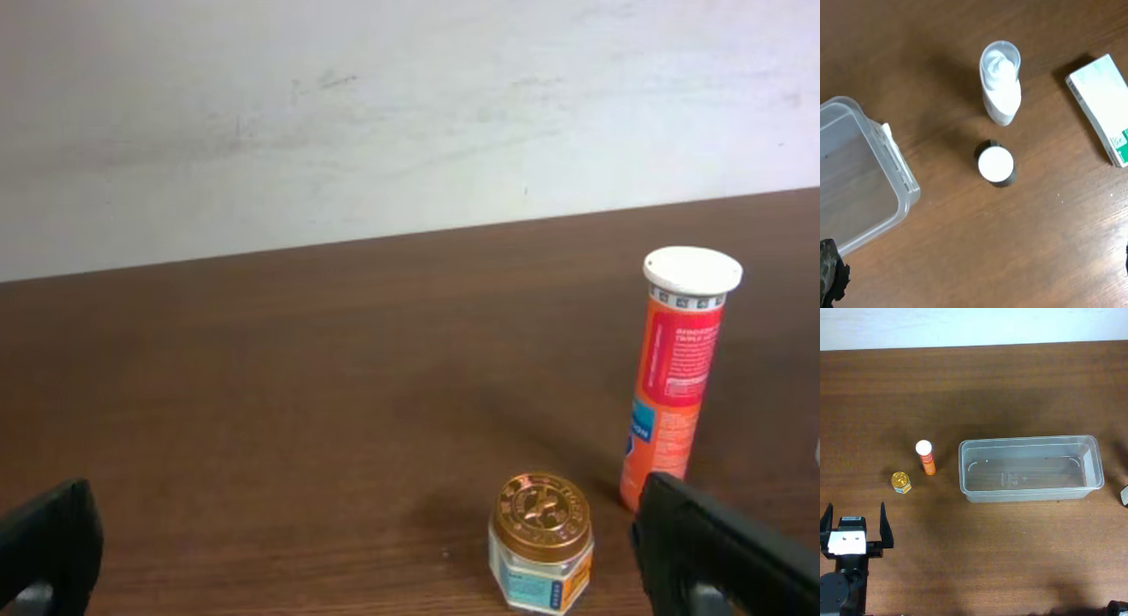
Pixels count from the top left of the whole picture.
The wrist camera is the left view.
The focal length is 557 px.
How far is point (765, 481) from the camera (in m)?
0.286
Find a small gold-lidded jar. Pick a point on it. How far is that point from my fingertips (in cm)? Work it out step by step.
Where the fingertips would meet: pixel (368, 506), depth ≈ 9.5 cm
Small gold-lidded jar: pixel (542, 546), depth ≈ 21.4 cm
Ahead = object depth − fingertip depth = 21.4 − 9.5 = 11.9 cm
Right of the fingertips ≈ 6.6 cm
Down from the fingertips ≈ 5.8 cm
Total distance = √(ahead² + right² + down²) = √(11.9² + 6.6² + 5.8²) = 14.8 cm
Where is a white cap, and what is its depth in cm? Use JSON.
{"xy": [692, 271], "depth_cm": 21.9}
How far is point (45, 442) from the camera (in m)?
0.392
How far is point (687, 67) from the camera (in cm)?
54.7
